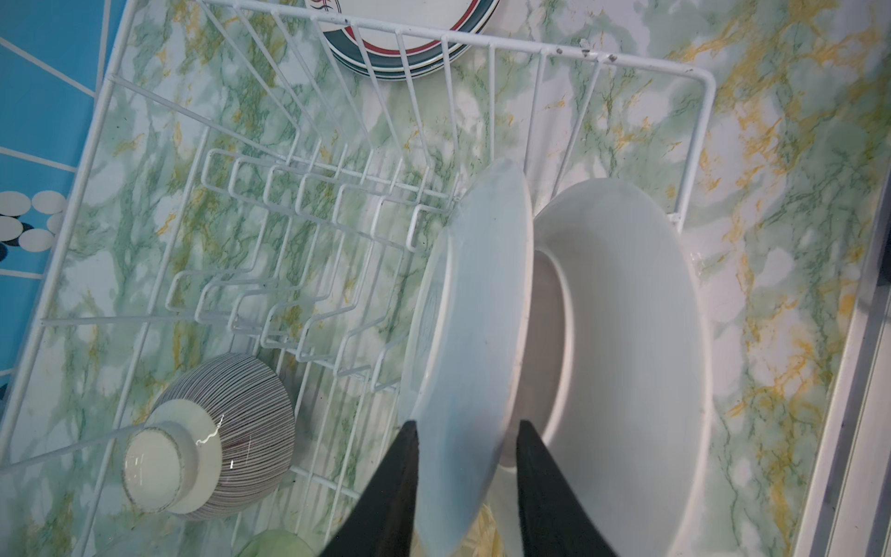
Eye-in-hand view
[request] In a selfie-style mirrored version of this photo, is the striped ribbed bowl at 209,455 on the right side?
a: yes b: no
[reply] a
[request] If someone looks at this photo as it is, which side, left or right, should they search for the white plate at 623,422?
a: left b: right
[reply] b
